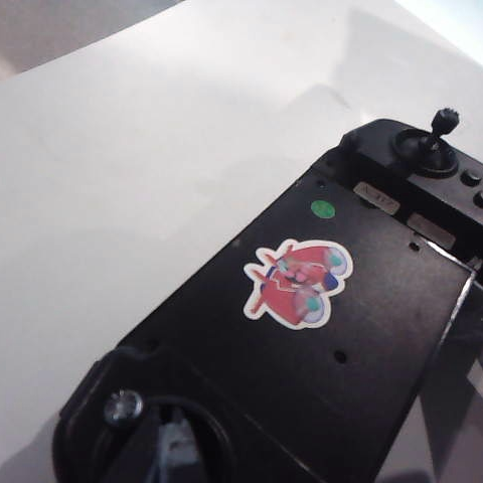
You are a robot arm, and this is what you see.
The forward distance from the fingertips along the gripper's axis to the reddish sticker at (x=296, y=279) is 0.072 m.
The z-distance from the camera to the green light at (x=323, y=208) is 0.186 m.
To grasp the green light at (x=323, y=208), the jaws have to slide right.
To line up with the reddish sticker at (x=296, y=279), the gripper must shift right.
